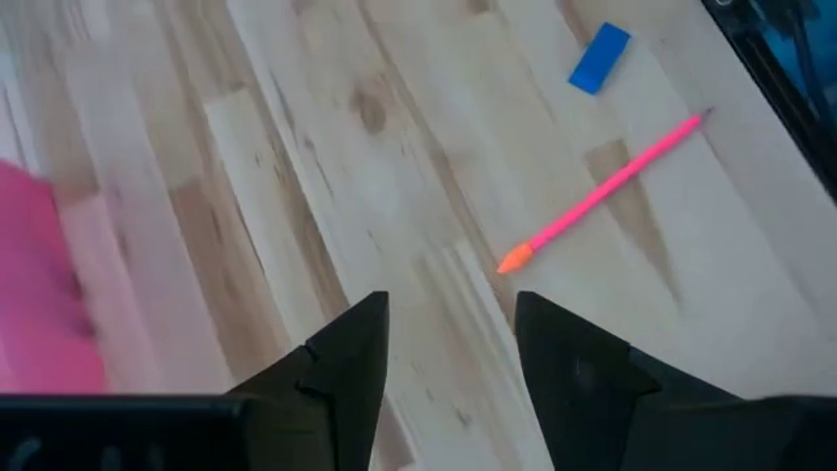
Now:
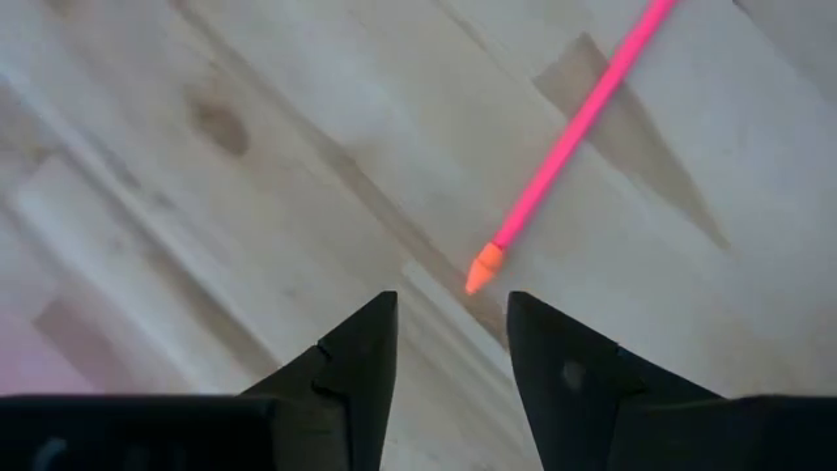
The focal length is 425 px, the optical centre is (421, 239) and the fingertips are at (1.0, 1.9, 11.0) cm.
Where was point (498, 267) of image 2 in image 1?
[525, 262]
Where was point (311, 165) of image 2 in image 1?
[419, 155]
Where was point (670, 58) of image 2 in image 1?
[669, 172]
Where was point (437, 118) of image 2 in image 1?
[513, 154]
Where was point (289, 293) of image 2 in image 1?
[369, 234]
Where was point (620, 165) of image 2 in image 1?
[622, 225]
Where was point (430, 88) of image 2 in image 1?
[514, 135]
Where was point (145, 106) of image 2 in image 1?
[323, 80]
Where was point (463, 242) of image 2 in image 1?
[504, 240]
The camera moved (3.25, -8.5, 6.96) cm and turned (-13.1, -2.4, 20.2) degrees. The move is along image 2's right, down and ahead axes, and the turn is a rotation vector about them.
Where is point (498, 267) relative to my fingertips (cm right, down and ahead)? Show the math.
Match in image 1: (525, 262)
Lens distortion: small
Corrected for the turn = (525, 262) rotated by (13.1, 2.4, -20.2) degrees = (531, 123)
Disparity in y = 123 - 267 = -144 px
Pixels from centre = 123 - 239 = -116 px
Depth = (focal length * move down - pixels from centre * move ahead) / disparity = (425 * (-8.5) - (-116) * 6.96) / (-144) = (-3612.5 - (-807.36)) / (-144) = -2805.14 / (-144) = 19.5 cm
Right of the camera = (x - centre x) * depth / focal length = (498 - 421) * 19.5 / 425 = 3.5 cm
Down from the camera = (y - centre y) * depth / focal length = (267 - 239) * 19.5 / 425 = 1.3 cm
Offset = (right, down, depth) - fingertips = (3.5, 1.3, 19.5) - (1.0, 1.9, 11.0) = (2.5, -0.6, 8.5) cm
Between the fingers? no
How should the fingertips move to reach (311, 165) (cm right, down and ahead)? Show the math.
Match in image 1: (419, 155)
Lens distortion: small
Corrected for the turn = (419, 155) rotated by (13.1, 2.4, -20.2) degrees = (388, 53)
Disparity in y = 53 - 165 = -112 px
Pixels from centre = 53 - 239 = -186 px
Depth = (focal length * move down - pixels from centre * move ahead) / disparity = (425 * (-8.5) - (-186) * 6.96) / (-112) = (-3612.5 - (-1294.56)) / (-112) = -2317.94 / (-112) = 20.7 cm
Right of the camera = (x - centre x) * depth / focal length = (311 - 421) * 20.7 / 425 = -5.4 cm
Down from the camera = (y - centre y) * depth / focal length = (165 - 239) * 20.7 / 425 = -3.6 cm
Offset = (right, down, depth) - fingertips = (-5.4, -3.6, 20.7) - (1.0, 1.9, 11.0) = (-6.4, -5.5, 9.7) cm
Between the fingers? no
